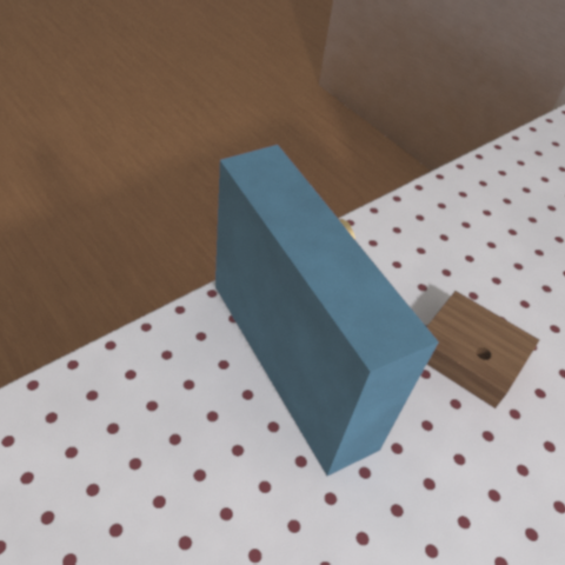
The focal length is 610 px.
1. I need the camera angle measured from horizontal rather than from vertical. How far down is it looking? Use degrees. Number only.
50
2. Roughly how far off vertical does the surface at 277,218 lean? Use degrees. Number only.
90
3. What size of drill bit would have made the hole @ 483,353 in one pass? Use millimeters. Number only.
12
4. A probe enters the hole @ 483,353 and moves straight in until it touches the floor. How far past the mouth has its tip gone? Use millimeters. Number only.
10
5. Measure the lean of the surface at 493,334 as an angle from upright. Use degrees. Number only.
90
